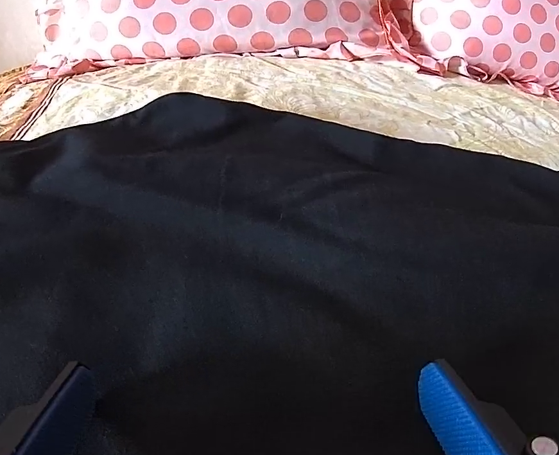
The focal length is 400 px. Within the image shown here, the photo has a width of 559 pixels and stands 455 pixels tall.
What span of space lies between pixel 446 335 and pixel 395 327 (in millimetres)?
20

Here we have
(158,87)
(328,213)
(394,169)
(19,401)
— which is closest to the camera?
(19,401)

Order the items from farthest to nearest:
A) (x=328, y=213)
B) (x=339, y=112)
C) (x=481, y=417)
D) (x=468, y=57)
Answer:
(x=468, y=57)
(x=339, y=112)
(x=328, y=213)
(x=481, y=417)

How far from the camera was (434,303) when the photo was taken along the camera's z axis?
140 millimetres

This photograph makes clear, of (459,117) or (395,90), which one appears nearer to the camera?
(459,117)

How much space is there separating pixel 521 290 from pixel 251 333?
0.117 metres

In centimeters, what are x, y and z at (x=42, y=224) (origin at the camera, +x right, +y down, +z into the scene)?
(-10.7, -0.3, 15.6)

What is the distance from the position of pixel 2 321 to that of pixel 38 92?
1.180ft

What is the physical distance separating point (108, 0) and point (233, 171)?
14.75 inches

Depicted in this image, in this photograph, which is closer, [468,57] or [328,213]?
[328,213]

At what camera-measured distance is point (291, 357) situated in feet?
0.400

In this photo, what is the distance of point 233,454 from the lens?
0.095 meters

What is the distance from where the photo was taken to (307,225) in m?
0.162

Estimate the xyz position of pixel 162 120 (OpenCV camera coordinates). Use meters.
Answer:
(-0.070, -0.066, 0.226)

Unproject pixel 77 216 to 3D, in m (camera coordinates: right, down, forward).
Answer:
(-0.091, -0.006, 0.162)

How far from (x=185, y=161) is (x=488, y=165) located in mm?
182

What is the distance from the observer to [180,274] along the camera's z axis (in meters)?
0.145

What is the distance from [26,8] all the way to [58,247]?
0.586 metres

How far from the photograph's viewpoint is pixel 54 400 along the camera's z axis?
0.078 metres

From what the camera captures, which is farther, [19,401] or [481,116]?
[481,116]

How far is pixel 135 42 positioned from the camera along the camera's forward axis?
42.2 centimetres

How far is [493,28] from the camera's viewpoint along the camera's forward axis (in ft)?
1.364

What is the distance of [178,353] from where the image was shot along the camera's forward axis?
0.121 meters
